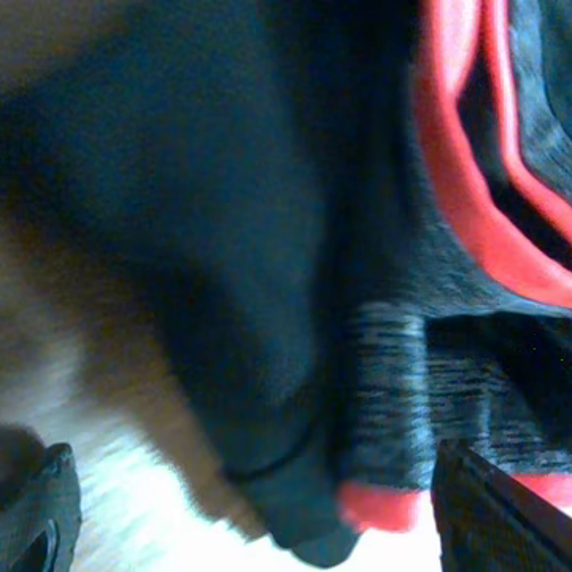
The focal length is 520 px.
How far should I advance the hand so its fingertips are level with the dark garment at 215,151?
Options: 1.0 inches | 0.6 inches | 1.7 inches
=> 1.0 inches
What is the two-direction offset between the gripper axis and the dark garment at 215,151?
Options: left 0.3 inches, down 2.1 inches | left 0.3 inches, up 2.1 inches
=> left 0.3 inches, up 2.1 inches
